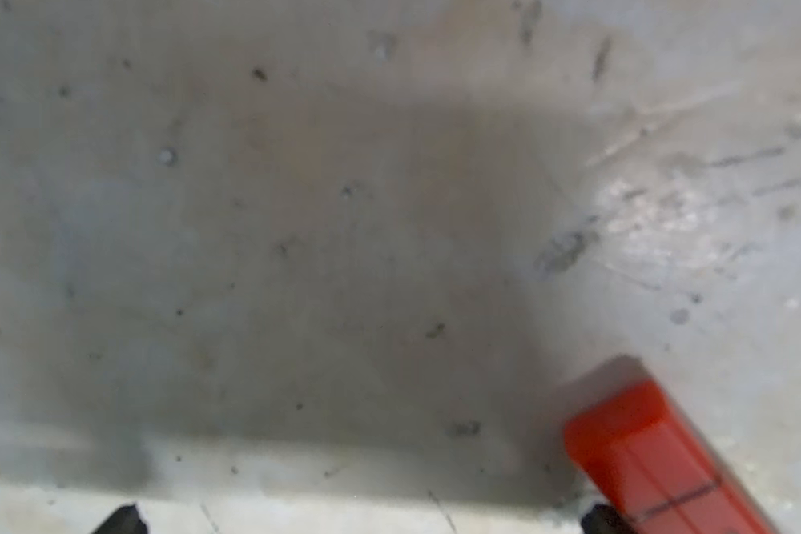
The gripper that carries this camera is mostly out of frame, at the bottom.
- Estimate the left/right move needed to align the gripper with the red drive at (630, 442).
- Roughly 4 cm right.
